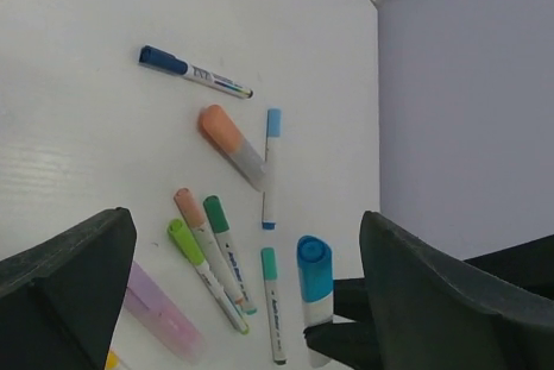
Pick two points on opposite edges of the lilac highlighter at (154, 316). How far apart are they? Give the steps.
Physical size ≈ 2.3 cm
Endpoints: (145, 325), (171, 301)
Size in the image = √((171 − 145)² + (325 − 301)²) = 35 px
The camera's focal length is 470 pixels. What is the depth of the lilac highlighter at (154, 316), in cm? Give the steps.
Depth = focal length × physical size ÷ size in the image = 470 × 2.3 ÷ 35 = 30.9 cm
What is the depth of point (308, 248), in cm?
15.5
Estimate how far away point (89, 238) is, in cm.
11.3
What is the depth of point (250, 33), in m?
0.45
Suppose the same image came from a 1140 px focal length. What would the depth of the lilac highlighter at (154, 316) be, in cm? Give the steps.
Depth = focal length × physical size ÷ size in the image = 1140 × 2.3 ÷ 35 = 74.9 cm
